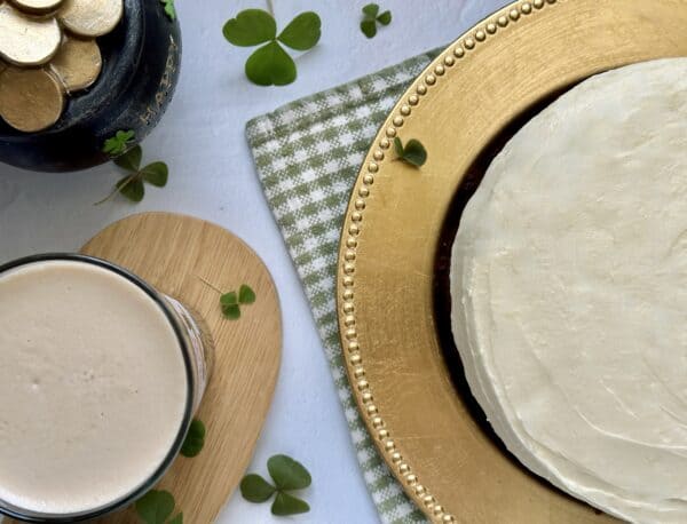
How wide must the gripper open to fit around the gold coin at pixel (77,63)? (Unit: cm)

2.4 cm.

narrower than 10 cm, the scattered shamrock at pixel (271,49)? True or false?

True.

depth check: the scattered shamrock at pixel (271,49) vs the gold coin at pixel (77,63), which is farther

The scattered shamrock.

